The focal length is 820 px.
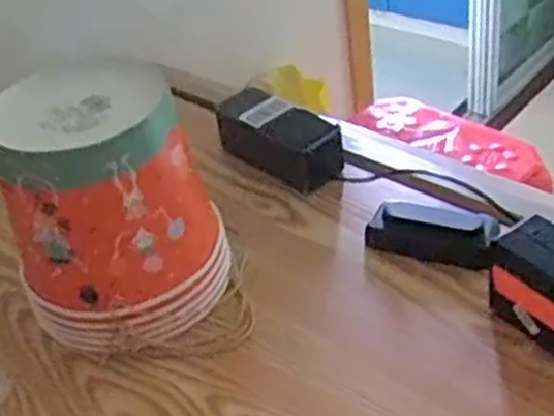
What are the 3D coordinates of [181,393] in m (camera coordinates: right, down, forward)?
(-0.068, 0.131, 0.580)

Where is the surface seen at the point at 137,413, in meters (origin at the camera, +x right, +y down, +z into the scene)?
(-0.097, 0.143, 0.571)

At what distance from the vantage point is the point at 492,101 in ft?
7.20

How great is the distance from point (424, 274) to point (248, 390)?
0.555ft

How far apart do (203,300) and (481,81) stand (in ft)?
5.56

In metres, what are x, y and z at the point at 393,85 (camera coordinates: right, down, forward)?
(0.352, -0.371, 2.488)

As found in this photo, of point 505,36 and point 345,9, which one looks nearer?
point 345,9

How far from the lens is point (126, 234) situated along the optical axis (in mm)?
572

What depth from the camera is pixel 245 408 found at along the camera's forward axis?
0.56 metres

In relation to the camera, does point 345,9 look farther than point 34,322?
Yes

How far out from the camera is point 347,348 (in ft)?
1.95

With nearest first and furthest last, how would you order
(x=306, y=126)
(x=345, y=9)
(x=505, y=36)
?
(x=306, y=126)
(x=345, y=9)
(x=505, y=36)

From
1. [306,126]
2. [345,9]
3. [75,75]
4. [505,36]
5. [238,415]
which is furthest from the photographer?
[505,36]

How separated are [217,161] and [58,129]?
25.1 centimetres

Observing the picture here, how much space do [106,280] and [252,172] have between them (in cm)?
24.6

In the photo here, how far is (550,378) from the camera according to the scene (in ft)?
1.80

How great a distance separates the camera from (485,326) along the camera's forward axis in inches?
23.18

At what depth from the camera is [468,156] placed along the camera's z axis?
105.6 centimetres

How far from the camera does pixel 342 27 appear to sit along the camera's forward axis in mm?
1428

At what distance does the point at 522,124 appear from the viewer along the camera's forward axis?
2.33 m

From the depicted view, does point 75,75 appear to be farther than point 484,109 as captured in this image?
No

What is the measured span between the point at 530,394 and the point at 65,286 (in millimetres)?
333

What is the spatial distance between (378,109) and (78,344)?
2.093 feet
